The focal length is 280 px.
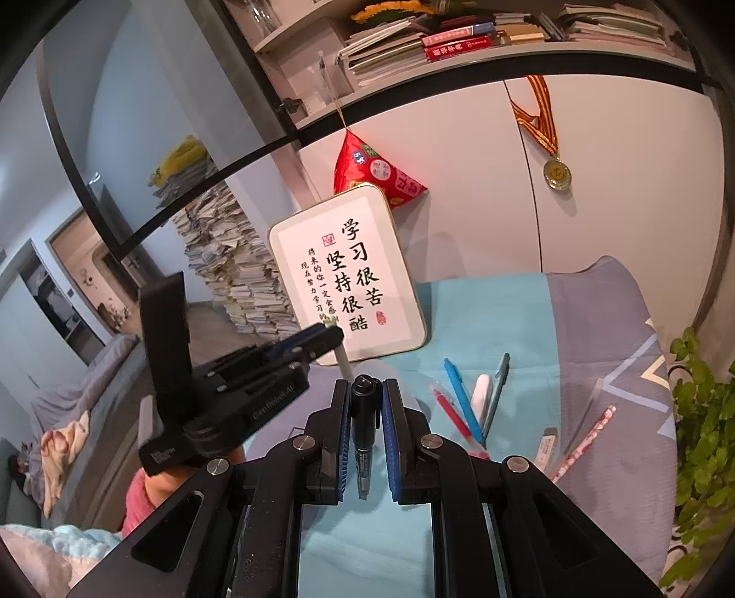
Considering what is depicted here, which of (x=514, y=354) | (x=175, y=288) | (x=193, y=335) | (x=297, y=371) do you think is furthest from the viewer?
(x=193, y=335)

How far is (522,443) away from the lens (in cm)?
24.2

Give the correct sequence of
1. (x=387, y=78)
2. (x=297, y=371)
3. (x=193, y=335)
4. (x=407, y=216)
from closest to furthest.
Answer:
(x=297, y=371)
(x=387, y=78)
(x=407, y=216)
(x=193, y=335)

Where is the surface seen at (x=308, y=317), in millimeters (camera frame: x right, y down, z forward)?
(-90, 5, 439)

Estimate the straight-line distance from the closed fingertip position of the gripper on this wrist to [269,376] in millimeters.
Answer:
70

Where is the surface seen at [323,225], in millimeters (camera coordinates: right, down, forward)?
(-59, -126, 386)

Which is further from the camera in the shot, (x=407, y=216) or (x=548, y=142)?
(x=407, y=216)

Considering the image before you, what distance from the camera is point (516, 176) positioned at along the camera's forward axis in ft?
1.520

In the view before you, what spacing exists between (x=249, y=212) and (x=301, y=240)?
1.629 feet

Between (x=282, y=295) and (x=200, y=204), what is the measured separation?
56.7 cm

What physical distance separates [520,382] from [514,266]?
41.4 cm

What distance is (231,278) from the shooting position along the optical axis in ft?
4.472

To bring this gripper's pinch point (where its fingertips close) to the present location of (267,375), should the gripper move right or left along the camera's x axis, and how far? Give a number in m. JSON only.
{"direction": "left", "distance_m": 0.064}

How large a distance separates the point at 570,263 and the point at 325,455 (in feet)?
2.260

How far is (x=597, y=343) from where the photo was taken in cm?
27.0

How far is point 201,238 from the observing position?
1204 mm

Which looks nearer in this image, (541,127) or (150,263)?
(541,127)

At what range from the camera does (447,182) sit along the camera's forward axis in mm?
544

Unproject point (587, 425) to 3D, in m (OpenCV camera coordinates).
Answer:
(0.236, 0.118, 0.215)

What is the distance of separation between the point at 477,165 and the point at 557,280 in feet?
0.928

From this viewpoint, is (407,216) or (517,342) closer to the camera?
(517,342)

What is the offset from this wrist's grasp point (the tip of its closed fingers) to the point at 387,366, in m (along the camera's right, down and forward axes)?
(0.031, 0.039, 0.275)

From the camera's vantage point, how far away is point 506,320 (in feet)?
1.217

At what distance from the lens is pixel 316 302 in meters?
0.426

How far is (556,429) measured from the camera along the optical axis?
22.9 centimetres

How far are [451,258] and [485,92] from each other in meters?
0.414

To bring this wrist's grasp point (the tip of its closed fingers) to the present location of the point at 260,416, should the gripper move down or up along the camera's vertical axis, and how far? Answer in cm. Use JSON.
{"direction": "down", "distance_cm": 2.1}
